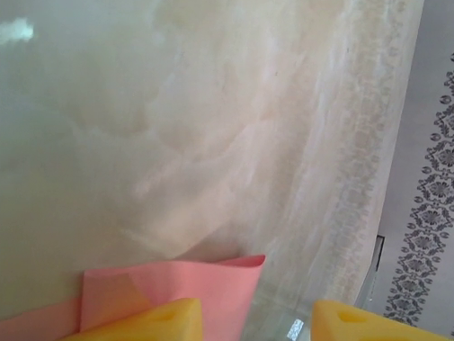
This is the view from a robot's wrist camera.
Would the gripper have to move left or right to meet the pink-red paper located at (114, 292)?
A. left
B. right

A. left

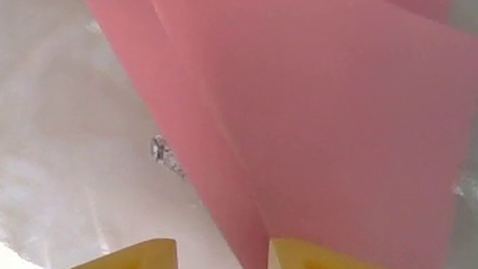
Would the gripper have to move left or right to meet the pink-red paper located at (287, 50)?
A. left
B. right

B. right

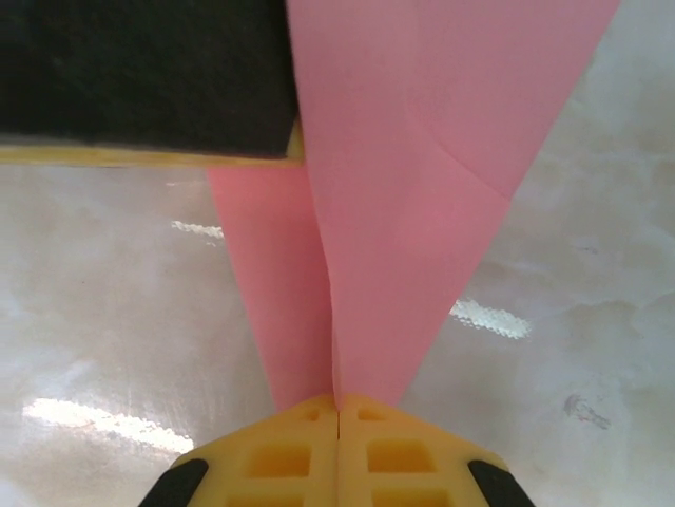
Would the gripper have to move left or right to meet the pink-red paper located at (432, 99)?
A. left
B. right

B. right

